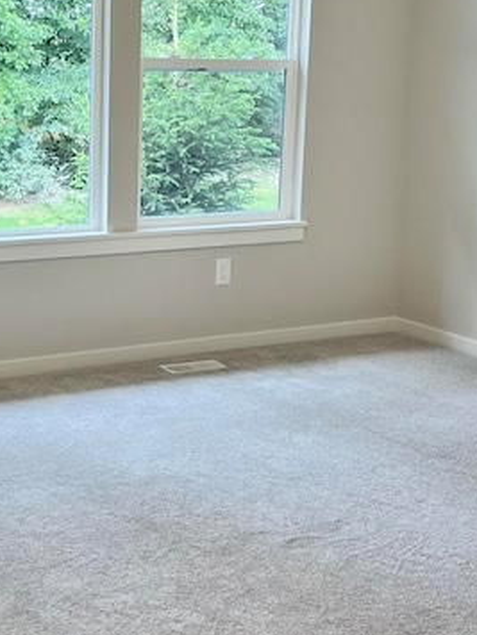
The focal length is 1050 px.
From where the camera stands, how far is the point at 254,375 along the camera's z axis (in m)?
4.57

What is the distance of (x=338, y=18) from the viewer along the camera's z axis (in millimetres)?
4970

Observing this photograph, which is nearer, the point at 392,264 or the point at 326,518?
the point at 326,518

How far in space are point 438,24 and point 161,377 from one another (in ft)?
7.14

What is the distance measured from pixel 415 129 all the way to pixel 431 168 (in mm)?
222

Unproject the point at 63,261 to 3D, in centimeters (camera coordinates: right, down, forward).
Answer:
(-74, -24, 442)

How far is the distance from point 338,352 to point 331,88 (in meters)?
1.25

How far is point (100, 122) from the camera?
4447mm

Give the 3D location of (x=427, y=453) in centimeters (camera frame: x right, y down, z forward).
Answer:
(64, 46, 376)

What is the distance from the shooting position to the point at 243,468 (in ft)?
11.6

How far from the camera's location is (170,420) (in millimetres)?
3946

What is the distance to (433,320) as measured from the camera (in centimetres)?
532

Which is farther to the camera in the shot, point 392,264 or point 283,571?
point 392,264

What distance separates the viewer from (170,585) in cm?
271

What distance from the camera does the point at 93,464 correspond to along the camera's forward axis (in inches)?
137

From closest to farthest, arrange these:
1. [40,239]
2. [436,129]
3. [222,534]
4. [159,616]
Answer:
[159,616] < [222,534] < [40,239] < [436,129]

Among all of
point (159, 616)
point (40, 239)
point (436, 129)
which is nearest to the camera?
point (159, 616)

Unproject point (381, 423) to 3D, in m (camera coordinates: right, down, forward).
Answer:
(0.52, 0.39, 4.05)

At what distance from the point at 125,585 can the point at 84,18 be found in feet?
8.38

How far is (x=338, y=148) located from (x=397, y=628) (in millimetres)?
2977

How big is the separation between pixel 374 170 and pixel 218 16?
3.78ft

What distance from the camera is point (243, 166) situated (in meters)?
4.95

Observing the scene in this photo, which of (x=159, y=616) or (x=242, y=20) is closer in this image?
(x=159, y=616)
